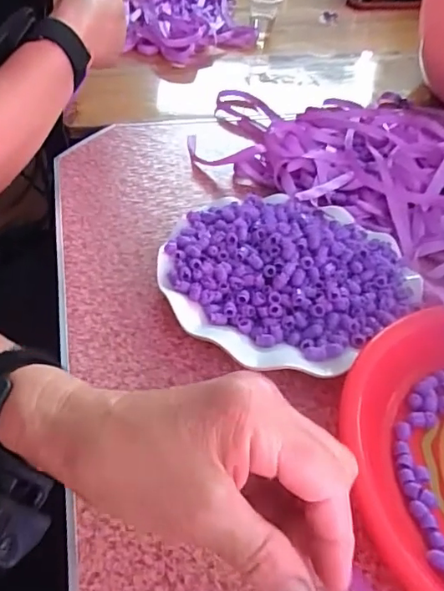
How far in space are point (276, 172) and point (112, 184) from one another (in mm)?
155

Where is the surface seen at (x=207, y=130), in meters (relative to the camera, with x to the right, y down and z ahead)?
(-0.022, -0.186, 0.605)

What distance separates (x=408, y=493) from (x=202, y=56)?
658 millimetres

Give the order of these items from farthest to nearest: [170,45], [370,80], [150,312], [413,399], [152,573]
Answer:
1. [370,80]
2. [170,45]
3. [150,312]
4. [413,399]
5. [152,573]

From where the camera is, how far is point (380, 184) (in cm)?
48.6

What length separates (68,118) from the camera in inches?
23.23

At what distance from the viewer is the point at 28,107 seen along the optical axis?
43.5 centimetres

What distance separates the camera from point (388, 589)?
27.6 centimetres

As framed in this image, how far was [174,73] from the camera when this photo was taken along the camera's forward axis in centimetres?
71.7

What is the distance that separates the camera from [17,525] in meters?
0.231

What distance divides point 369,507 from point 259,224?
211 mm

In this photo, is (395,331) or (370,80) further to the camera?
(370,80)

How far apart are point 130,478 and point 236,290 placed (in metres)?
0.201

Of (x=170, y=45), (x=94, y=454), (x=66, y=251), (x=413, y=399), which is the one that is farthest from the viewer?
(x=170, y=45)

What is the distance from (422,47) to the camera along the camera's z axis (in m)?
0.732

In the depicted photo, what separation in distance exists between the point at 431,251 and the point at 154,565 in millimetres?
333

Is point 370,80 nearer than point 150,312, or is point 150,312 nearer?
point 150,312

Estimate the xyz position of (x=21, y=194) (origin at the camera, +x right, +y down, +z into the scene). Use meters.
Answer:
(-0.260, -0.130, 0.646)

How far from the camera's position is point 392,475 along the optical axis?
1.021 ft

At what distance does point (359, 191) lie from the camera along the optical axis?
50.2cm

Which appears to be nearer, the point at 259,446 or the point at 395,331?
the point at 259,446

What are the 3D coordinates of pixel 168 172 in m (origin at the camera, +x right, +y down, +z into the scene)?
(-0.058, -0.124, 0.530)

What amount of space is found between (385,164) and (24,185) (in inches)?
16.57
